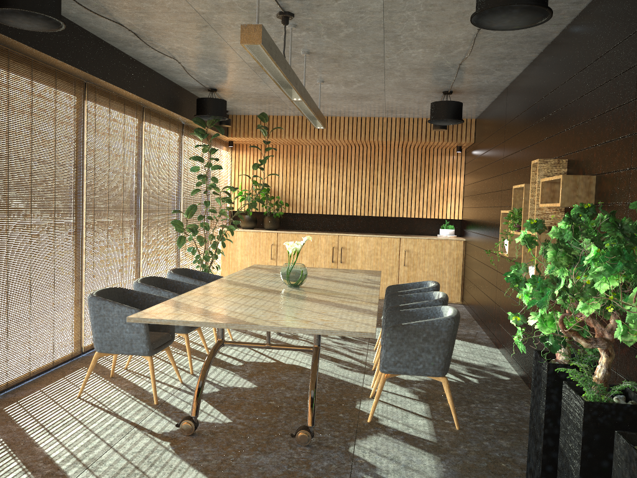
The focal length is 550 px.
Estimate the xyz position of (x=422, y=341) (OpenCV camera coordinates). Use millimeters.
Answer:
(850, 840, 4529)

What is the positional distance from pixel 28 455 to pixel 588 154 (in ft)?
15.3

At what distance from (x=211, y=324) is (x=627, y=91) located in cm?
323

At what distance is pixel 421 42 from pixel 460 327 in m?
4.66

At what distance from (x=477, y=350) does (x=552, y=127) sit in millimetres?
3158

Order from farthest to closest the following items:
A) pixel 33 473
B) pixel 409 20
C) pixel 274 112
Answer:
pixel 274 112 > pixel 409 20 > pixel 33 473

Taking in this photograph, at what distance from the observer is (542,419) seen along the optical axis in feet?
11.2

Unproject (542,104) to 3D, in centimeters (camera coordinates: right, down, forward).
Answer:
(230, -138, 567)

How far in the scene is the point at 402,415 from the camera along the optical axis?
480 cm

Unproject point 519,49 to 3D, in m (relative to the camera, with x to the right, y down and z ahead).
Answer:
(2.09, -1.97, 5.74)

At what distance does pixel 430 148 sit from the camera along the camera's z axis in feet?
37.2

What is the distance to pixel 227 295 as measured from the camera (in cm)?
516

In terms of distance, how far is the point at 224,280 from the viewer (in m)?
6.16

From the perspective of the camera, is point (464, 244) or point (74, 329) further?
point (464, 244)

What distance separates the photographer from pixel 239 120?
10.6 meters

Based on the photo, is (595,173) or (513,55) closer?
(595,173)

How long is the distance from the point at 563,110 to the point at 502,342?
10.6 feet

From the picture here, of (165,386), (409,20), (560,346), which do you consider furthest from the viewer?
(165,386)

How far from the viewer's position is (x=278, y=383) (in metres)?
5.54

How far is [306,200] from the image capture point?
38.2ft

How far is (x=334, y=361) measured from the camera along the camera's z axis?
21.1ft

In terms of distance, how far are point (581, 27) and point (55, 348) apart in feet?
19.1

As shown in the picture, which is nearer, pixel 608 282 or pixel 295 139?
pixel 608 282
